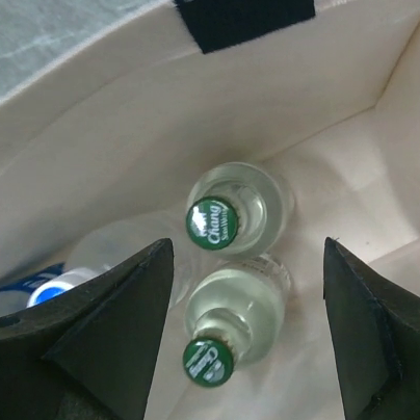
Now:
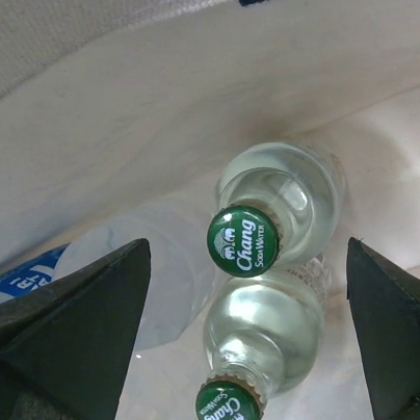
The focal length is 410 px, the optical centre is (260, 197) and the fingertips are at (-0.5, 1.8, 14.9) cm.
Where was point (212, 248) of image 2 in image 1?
[189, 230]
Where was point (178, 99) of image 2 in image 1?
[162, 123]
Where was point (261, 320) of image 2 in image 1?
[232, 302]
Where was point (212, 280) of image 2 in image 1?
[191, 271]
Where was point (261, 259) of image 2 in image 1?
[226, 233]
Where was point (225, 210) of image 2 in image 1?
[197, 201]
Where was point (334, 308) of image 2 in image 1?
[295, 310]
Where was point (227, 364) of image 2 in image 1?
[206, 327]
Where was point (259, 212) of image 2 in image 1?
[222, 200]
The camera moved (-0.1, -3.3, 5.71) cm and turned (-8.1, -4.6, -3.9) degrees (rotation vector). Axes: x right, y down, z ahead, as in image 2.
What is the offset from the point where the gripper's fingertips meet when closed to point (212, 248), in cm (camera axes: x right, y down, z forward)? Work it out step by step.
Match in image 1: (189, 230)
Lens distortion: small
Corrected for the turn = (189, 230) rotated by (8.1, 4.6, 3.9) degrees = (222, 168)
Disparity in y = 168 - 248 = -80 px
Pixels from centre = 168 - 197 = -29 px
Depth = (focal length * move down - pixels from centre * move ahead) / disparity = (410 * (-3.3) - (-29) * 5.71) / (-80) = (-1353 - (-165.59)) / (-80) = -1187.41 / (-80) = 14.8 cm
Right of the camera = (x - centre x) * depth / focal length = (212 - 260) * 14.8 / 410 = -1.7 cm
Down from the camera = (y - centre y) * depth / focal length = (248 - 197) * 14.8 / 410 = 1.8 cm
Offset = (right, down, depth) - fingertips = (-1.7, 1.8, 14.8) - (-0.5, 1.8, 14.9) = (-1.2, 0.0, -0.1) cm
Would the fingertips close on that exact spot? yes
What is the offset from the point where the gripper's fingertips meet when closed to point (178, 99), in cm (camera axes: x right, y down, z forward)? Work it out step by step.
Match in image 1: (162, 123)
Lens distortion: small
Corrected for the turn = (162, 123) rotated by (8.1, 4.6, 3.9) degrees = (201, 57)
Disparity in y = 57 - 99 = -42 px
Pixels from centre = 57 - 197 = -140 px
Depth = (focal length * move down - pixels from centre * move ahead) / disparity = (410 * (-3.3) - (-140) * 5.71) / (-42) = (-1353 - (-799.4)) / (-42) = -553.6 / (-42) = 13.2 cm
Right of the camera = (x - centre x) * depth / focal length = (178 - 260) * 13.2 / 410 = -2.6 cm
Down from the camera = (y - centre y) * depth / focal length = (99 - 197) * 13.2 / 410 = -3.2 cm
Offset = (right, down, depth) - fingertips = (-2.6, -3.2, 13.2) - (-0.5, 1.8, 14.9) = (-2.1, -5.0, -1.7) cm
Would the fingertips close on that exact spot? no
